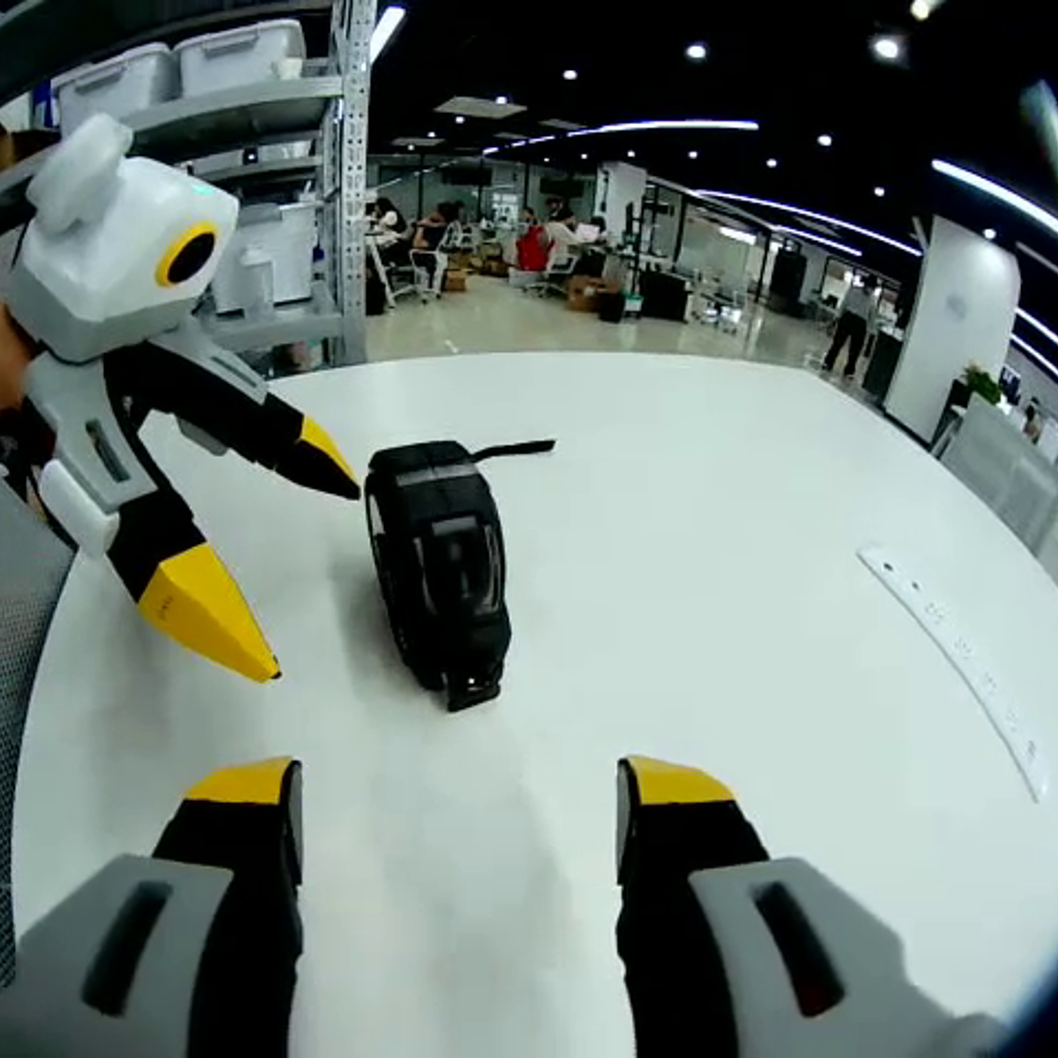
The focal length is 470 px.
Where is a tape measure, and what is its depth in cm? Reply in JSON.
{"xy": [439, 563], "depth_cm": 16.8}
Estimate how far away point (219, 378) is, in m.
0.18
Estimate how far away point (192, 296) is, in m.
0.15
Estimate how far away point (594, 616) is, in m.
0.23
